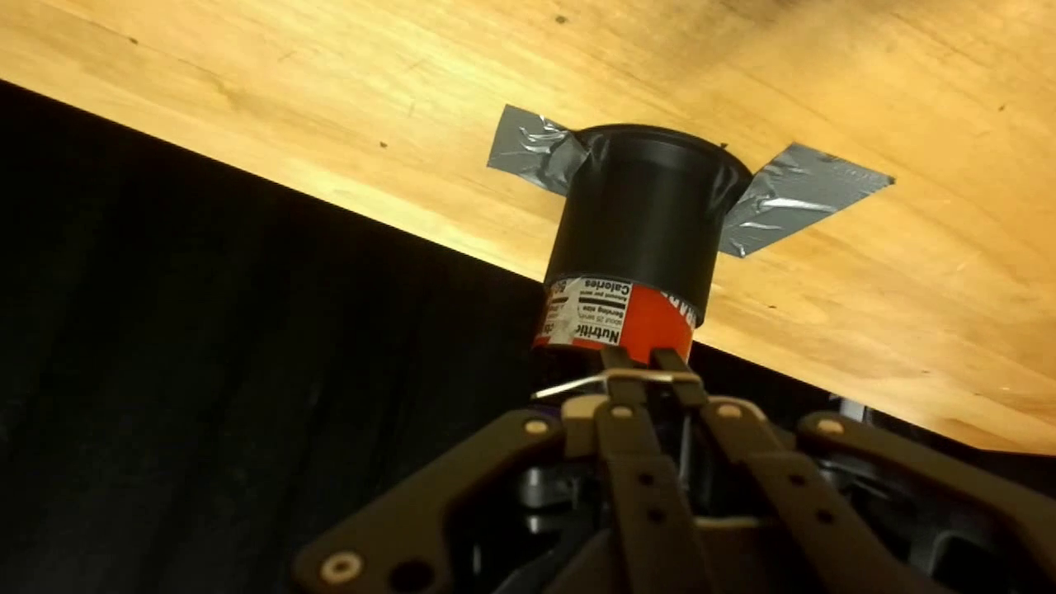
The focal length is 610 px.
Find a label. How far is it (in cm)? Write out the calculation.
Pixel: (606, 312)
Edges: (546, 308), (692, 332)
Size in pixels = √((692 − 546)² + (332 − 308)²) = 148 px
True size ≈ 6.7 cm
Distance from the camera = focal length × true size / size in pixels = 610 × 6.7 / 148 = 27.6 cm
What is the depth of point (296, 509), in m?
0.604
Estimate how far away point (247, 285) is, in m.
0.628
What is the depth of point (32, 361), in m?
0.556
